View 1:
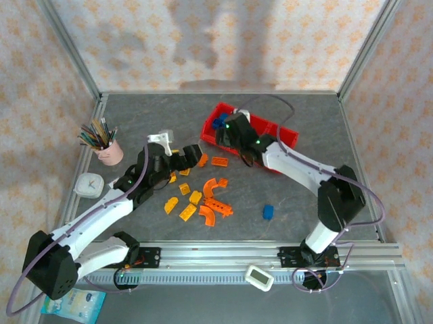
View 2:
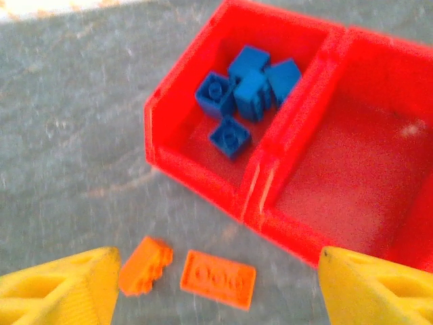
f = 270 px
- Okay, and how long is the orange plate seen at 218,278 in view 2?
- 6.6 centimetres
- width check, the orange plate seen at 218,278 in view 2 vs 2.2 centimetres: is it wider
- Yes
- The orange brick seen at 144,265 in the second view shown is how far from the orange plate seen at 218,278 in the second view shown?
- 6.7 centimetres
